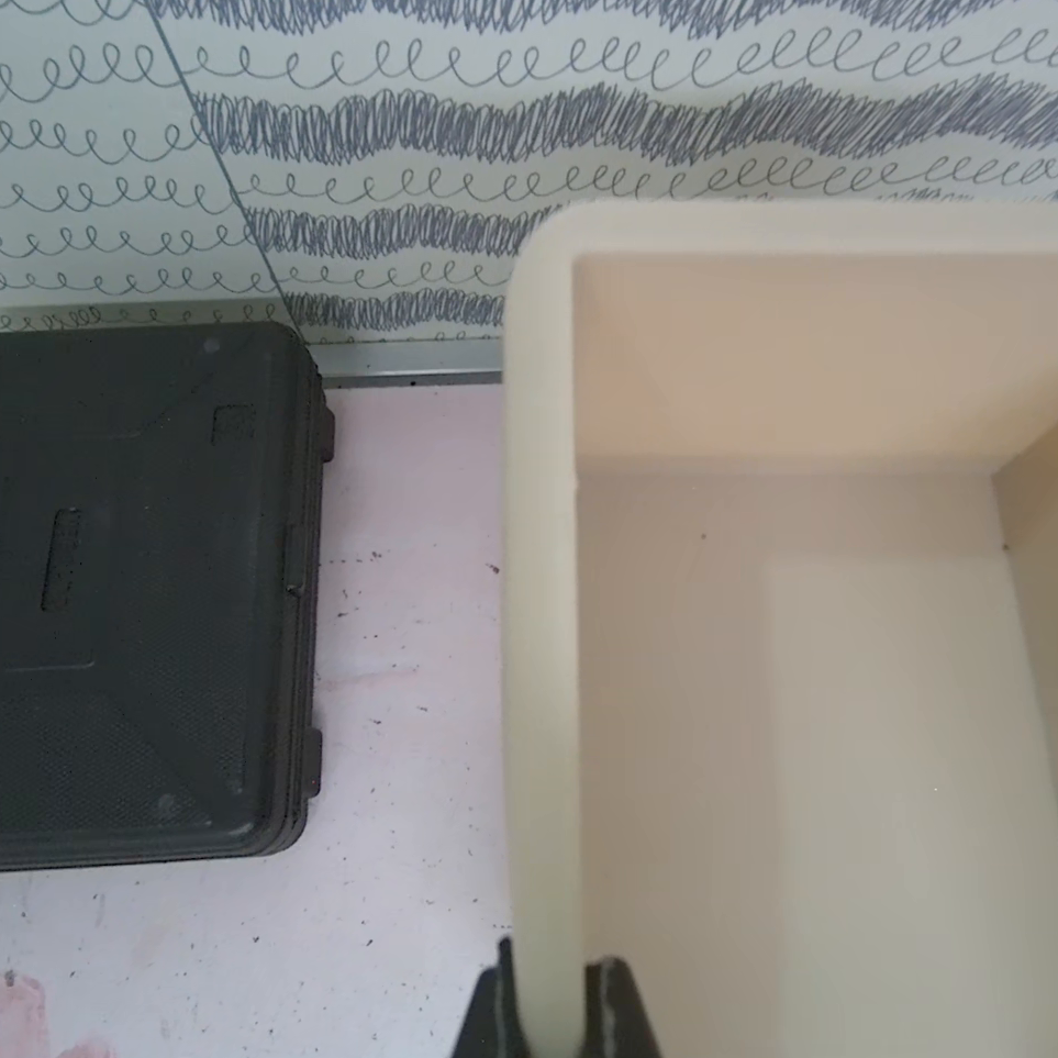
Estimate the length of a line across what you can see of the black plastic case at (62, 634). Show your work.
Physical span: about 22.5 cm
Edge pixels: (53, 866), (76, 332)
Apparent span = sqrt((76 - 53)^2 + (866 - 332)^2) = 534 px
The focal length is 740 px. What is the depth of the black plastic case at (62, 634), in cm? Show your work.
Distance from the camera = focal length * physical span / apparent span = 740 * 22.5 / 534 = 31.2 cm
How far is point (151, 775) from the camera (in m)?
0.290
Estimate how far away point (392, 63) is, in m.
0.292
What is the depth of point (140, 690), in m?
0.300
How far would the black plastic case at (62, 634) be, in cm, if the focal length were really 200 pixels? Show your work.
Distance from the camera = focal length * physical span / apparent span = 200 * 22.5 / 534 = 8.4 cm
